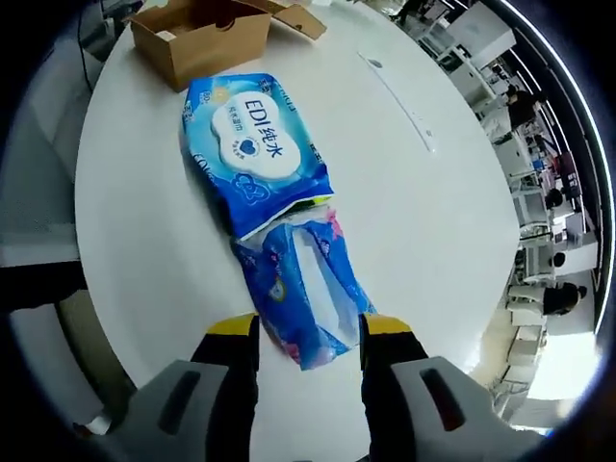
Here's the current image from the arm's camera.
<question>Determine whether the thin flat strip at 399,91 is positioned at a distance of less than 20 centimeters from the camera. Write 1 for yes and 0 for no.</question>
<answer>0</answer>
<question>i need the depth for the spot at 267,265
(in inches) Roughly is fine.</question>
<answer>~6 inches</answer>
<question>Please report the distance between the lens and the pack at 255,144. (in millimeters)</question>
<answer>~169 millimeters</answer>
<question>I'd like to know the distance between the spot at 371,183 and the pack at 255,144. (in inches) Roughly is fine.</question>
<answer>~6 inches</answer>
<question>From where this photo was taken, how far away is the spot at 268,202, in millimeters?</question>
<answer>~163 millimeters</answer>
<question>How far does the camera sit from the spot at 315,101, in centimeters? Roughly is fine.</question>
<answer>~25 centimeters</answer>
